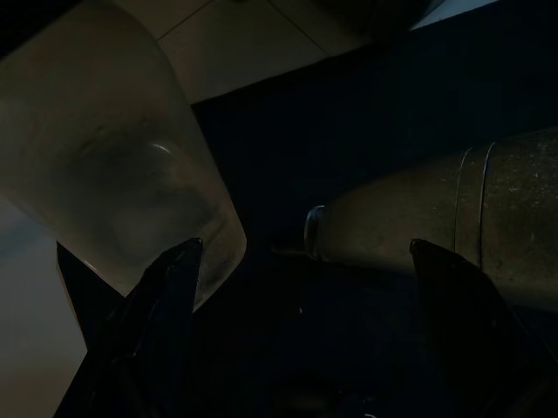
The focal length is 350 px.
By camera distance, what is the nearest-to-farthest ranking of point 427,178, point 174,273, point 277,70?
point 174,273 → point 427,178 → point 277,70

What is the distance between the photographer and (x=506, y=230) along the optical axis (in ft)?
0.421

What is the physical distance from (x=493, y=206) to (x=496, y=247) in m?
0.016

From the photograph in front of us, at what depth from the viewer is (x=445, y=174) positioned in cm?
15.9

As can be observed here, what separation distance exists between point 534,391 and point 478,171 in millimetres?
102

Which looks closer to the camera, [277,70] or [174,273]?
[174,273]

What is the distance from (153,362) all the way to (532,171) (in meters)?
0.139

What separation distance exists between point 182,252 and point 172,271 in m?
0.011

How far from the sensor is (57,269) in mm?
697

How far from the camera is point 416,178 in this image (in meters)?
0.177

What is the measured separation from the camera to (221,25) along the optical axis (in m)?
0.858

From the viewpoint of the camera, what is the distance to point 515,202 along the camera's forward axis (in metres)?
0.126

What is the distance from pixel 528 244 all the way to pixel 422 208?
51mm

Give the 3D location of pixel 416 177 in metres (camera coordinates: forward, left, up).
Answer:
(0.178, -0.071, 0.017)

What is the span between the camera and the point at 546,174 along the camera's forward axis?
12.0 cm

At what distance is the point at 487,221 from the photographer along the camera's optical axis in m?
0.135

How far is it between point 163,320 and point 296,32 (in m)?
0.922

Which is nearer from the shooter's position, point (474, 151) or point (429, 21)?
point (474, 151)

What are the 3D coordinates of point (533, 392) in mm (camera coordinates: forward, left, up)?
(63, -47, -34)

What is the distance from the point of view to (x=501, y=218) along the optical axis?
130mm

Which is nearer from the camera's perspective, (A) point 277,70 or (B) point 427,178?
(B) point 427,178

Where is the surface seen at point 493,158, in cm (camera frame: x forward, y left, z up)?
(14.1, -8.8, 2.2)

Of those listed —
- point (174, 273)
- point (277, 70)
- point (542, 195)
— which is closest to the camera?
point (174, 273)
